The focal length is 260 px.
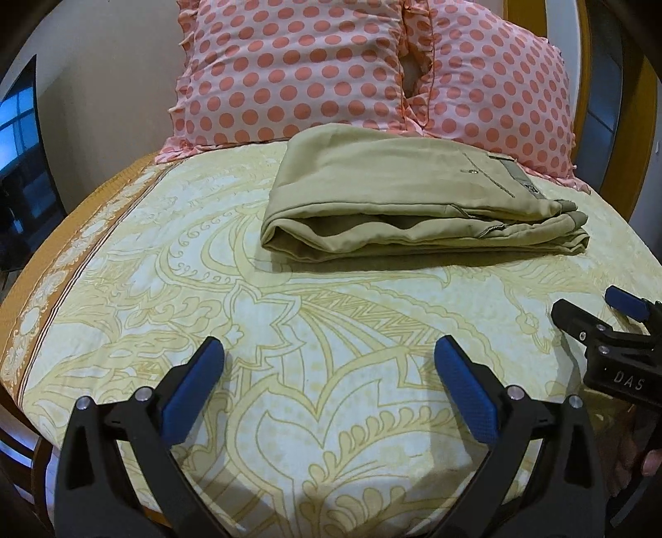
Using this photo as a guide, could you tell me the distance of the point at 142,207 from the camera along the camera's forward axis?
0.24m

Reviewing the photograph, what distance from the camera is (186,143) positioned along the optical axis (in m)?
0.41

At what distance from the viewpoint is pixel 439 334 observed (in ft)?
0.40

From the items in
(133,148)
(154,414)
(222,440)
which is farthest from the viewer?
(133,148)

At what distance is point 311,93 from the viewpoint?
1.135ft

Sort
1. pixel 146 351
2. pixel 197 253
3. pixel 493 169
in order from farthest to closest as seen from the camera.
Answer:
pixel 493 169 > pixel 197 253 > pixel 146 351

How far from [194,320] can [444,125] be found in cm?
48.9

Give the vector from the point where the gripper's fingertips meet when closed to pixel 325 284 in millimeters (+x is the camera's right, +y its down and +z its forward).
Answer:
(-3, -27, 20)

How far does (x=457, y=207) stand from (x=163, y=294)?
20.5cm

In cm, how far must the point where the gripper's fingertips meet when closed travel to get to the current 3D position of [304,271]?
4.7

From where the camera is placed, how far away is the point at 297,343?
0.396 feet

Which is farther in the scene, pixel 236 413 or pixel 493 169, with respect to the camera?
pixel 493 169

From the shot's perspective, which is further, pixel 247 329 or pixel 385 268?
pixel 385 268

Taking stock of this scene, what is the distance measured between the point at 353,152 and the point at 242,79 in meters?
0.28

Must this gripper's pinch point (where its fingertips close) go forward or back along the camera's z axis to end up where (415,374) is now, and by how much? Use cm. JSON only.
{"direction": "back", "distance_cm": 2.3}

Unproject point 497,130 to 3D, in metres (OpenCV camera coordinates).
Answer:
(0.314, -0.263, 0.346)

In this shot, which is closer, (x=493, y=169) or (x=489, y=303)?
(x=489, y=303)

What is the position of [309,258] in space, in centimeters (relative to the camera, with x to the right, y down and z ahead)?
(-1.3, -0.8, 15.7)

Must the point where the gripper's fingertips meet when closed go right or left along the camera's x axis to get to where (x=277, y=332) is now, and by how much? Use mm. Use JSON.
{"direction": "left", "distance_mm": 27}

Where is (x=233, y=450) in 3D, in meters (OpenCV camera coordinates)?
(-0.040, 0.074, 0.080)

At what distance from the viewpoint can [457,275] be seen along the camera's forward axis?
154 mm

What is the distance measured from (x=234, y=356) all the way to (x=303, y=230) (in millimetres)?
78

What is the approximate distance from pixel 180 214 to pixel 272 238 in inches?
5.45

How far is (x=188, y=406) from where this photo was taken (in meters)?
0.07

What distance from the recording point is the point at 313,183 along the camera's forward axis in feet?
0.65

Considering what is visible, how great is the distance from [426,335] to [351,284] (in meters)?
0.05

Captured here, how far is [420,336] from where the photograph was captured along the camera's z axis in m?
0.12
